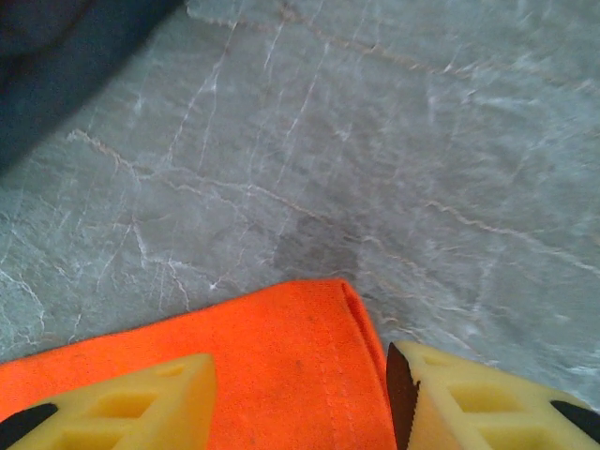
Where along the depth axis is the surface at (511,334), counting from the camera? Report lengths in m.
0.120 metres

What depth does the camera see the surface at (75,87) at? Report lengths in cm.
12.4 centimetres

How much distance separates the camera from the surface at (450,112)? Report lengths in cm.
12.5 centimetres

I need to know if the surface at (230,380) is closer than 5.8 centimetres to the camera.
no

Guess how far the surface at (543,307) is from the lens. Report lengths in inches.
4.7 inches

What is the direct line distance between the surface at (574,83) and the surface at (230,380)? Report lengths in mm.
153 millimetres

